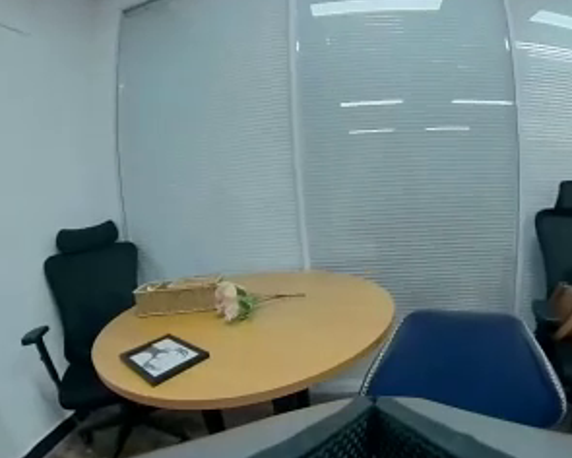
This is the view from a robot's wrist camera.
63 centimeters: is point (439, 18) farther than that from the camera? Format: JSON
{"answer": true}
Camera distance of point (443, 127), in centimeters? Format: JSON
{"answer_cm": 116.8}
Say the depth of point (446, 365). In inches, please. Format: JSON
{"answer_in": 20.7}
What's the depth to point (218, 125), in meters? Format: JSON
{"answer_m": 1.460}
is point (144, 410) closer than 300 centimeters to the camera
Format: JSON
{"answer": true}
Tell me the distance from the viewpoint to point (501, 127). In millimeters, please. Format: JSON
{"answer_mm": 1086}
